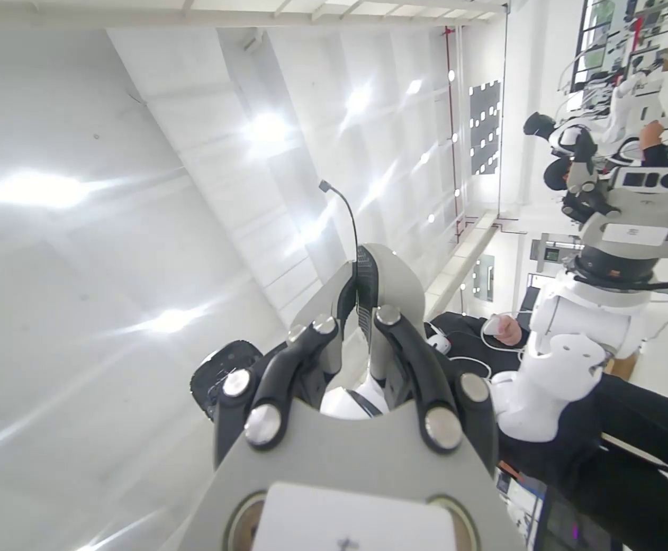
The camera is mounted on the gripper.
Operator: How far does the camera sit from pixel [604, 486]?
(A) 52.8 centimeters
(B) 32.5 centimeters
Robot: (A)
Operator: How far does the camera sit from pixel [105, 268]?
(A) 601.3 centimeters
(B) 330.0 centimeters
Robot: (B)
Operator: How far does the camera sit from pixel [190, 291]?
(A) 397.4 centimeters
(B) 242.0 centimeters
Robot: (A)
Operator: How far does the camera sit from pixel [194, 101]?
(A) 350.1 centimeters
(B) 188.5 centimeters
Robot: (A)
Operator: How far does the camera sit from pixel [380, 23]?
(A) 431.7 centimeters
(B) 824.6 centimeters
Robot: (A)
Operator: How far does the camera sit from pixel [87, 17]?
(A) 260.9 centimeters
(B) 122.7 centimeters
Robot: (A)
